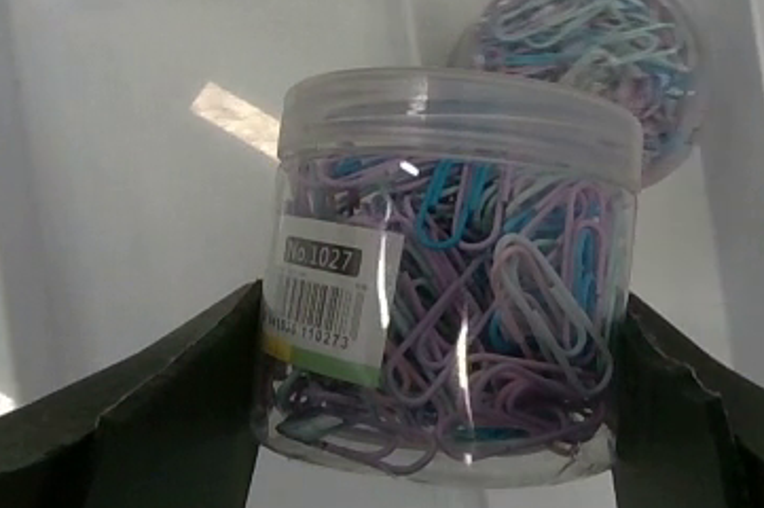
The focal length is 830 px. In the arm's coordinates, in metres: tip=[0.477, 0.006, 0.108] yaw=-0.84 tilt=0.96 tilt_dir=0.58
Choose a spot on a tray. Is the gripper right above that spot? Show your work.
Tray: at (737, 149)
Going straight down, the gripper lands at: (437, 305)
Error right in the picture ≈ 0.096 m
Error up in the picture ≈ 0.041 m
Picture right, in the arm's axes = (cos(yaw), sin(yaw)) = (cos(-0.84), sin(-0.84)) = (0.667, -0.745)
Picture up, in the arm's axes = (-sin(yaw), cos(yaw)) = (0.745, 0.667)
Move = error right * picture right + error up * picture up = 0.096 * (0.667, -0.745) + 0.041 * (0.745, 0.667) = (0.095, -0.044) m
Target = tip + move = (0.477, 0.006) + (0.095, -0.044) = (0.572, -0.038) m
Length of the move = sqrt(0.095^2 + (-0.044)^2) = 0.105 m
Lined up (within 0.02 m)? 0.105 >= 0.02, so no
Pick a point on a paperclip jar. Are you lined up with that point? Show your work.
Paperclip jar: at (451, 265)
Going straight down, the gripper lands at: (437, 305)
Error right in the picture ≈ -0.004 m
Error up in the picture ≈ 0.008 m
Picture right, in the arm's axes = (cos(yaw), sin(yaw)) = (cos(-0.84), sin(-0.84)) = (0.667, -0.745)
Picture up, in the arm's axes = (-sin(yaw), cos(yaw)) = (0.745, 0.667)
Move = error right * picture right + error up * picture up = -0.004 * (0.667, -0.745) + 0.008 * (0.745, 0.667) = (0.003, 0.008) m
Target = tip + move = (0.477, 0.006) + (0.003, 0.008) = (0.480, 0.014) m
Length of the move = sqrt(0.003^2 + 0.008^2) = 0.009 m
Lined up (within 0.02 m)? 0.009 < 0.02, so yes
